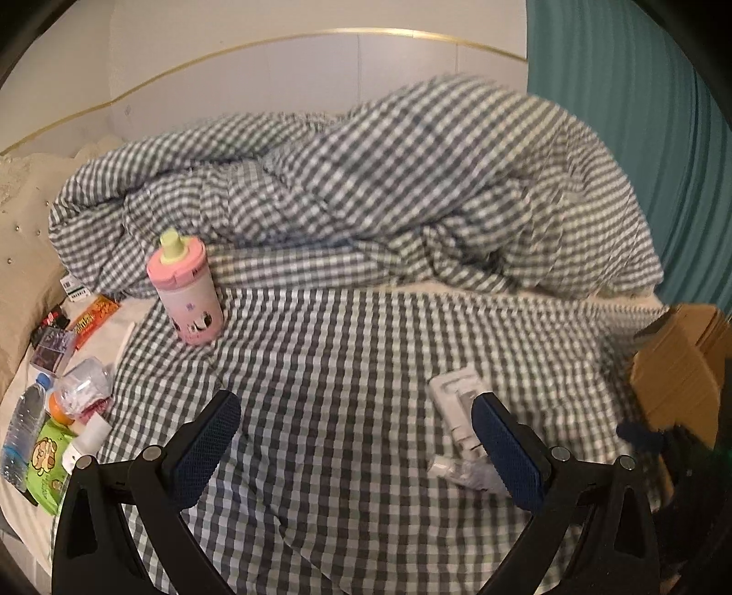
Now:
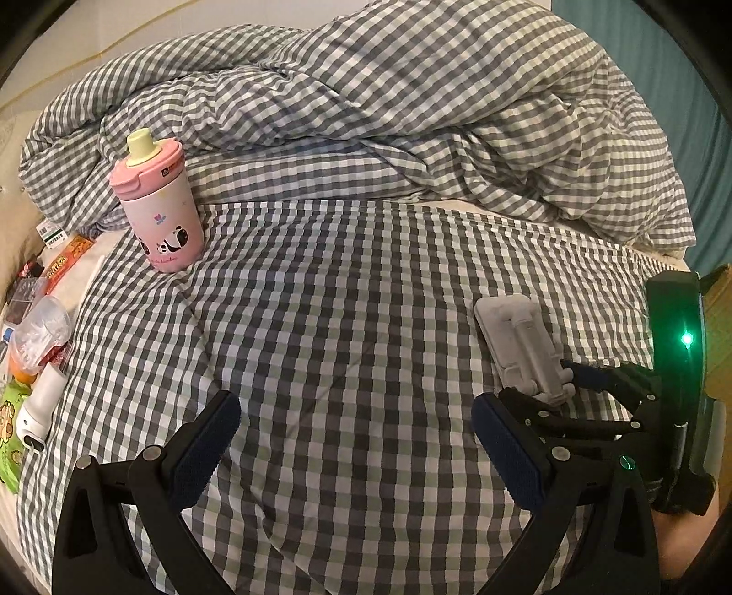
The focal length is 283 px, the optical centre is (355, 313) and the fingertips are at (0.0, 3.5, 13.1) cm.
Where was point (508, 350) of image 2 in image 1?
[454, 415]
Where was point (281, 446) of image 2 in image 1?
[291, 477]
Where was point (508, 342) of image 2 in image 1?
[454, 409]
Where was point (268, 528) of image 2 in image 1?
[282, 532]
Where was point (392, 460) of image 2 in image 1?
[367, 486]
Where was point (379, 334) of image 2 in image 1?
[359, 401]
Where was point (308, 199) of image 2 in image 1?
[306, 289]
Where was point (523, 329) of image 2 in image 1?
[467, 395]
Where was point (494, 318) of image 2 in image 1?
[444, 391]
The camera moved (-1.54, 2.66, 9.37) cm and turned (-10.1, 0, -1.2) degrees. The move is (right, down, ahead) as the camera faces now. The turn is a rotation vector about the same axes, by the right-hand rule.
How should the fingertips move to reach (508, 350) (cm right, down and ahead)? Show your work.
In image 1: (454, 415)
Lens distortion: too large to triangulate
Depth ≈ 19.6 cm
Right of the camera ≈ 12.0 cm
Down from the camera ≈ 2.9 cm
From the fingertips = (right, down, depth) − fingertips = (12.0, 2.9, 19.6) − (0.0, 3.5, 13.1) = (12.0, -0.6, 6.5) cm
Between the fingers? no
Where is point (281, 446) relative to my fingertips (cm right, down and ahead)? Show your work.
In image 1: (291, 477)
Lens distortion: too large to triangulate
Depth ≈ 16.8 cm
Right of the camera ≈ -4.9 cm
Down from the camera ≈ 8.8 cm
From the fingertips = (right, down, depth) − fingertips = (-4.9, 8.8, 16.8) − (0.0, 3.5, 13.1) = (-4.9, 5.3, 3.7) cm
Between the fingers? no
